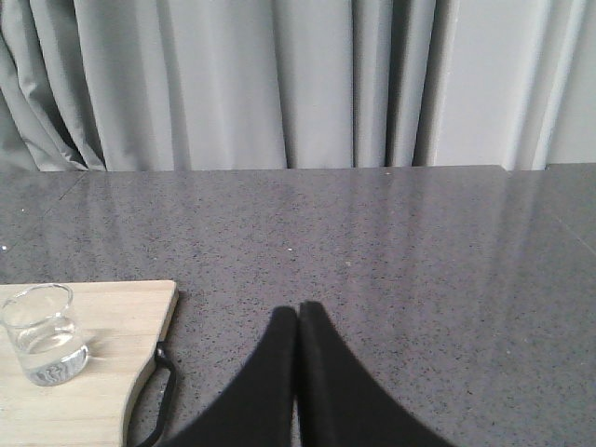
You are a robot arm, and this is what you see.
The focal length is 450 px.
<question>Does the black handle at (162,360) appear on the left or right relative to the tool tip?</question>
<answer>left</answer>
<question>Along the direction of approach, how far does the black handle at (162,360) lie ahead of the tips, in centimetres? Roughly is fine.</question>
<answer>21 cm forward.</answer>
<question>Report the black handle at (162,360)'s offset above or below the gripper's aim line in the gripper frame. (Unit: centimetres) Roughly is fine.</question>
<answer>Just 17 cm down.</answer>
